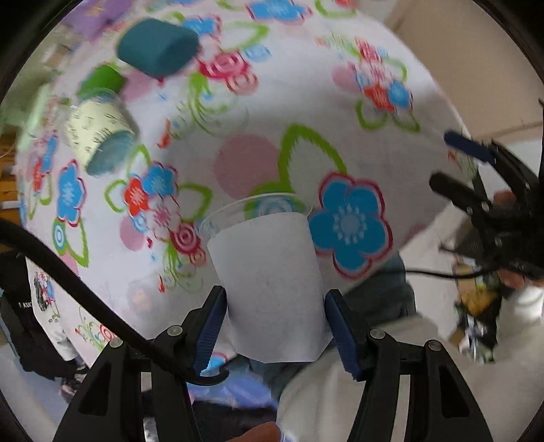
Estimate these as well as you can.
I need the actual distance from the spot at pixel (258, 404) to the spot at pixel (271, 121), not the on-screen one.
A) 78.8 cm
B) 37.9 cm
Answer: A)
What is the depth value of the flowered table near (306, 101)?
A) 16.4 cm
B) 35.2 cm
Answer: A)
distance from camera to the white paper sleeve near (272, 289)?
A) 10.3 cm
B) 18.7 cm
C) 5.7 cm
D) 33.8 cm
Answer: A)
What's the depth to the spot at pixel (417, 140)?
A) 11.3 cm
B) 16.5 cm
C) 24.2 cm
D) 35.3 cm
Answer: B)
